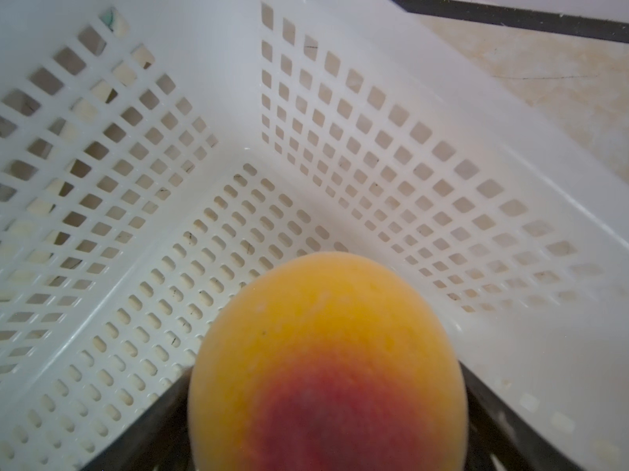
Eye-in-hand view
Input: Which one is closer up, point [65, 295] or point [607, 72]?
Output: point [65, 295]
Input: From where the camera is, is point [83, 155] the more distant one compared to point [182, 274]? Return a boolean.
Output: false
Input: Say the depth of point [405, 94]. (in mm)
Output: about 90 millimetres
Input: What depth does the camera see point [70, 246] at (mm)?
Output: about 135 millimetres
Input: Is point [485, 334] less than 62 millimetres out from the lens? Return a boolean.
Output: false
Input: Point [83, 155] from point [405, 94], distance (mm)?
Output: about 135 millimetres
